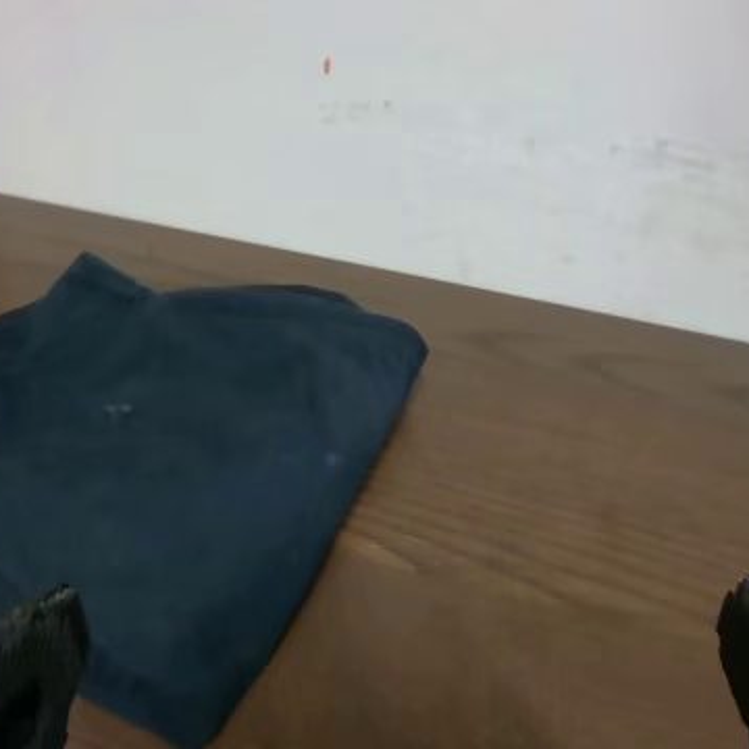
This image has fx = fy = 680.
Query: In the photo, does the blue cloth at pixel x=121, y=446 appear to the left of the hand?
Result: Yes
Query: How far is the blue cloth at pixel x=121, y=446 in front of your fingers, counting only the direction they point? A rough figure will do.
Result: The blue cloth at pixel x=121, y=446: 7 in.
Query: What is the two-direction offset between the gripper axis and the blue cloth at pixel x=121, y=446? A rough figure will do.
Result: It's 5 in left and 4 in down.
